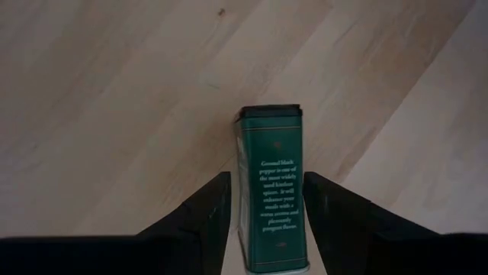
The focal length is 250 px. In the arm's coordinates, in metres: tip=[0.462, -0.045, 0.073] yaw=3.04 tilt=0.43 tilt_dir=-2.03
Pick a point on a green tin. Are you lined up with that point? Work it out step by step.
Green tin: pixel (272, 192)
Spot straight below the gripper: (266, 182)
Error right in the image ≈ 0.002 m
Error up in the image ≈ -0.005 m
Image right, in the arm's axes = (cos(yaw), sin(yaw)) = (cos(3.04), sin(3.04)) = (-0.995, 0.101)
Image up, in the arm's axes = (-sin(yaw), cos(yaw)) = (-0.101, -0.995)
Move = error right × image right + error up × image up = 0.002 × (-0.995, 0.101) + (-0.005) × (-0.101, -0.995) = (-0.001, 0.005) m
Goal = tip + move = (0.462, -0.045) + (-0.001, 0.005) = (0.461, -0.040) m
Distance to move = √((-0.001)² + 0.005²) = 0.005 m
Lined up (within 0.02 m)? 0.005 < 0.02, so yes
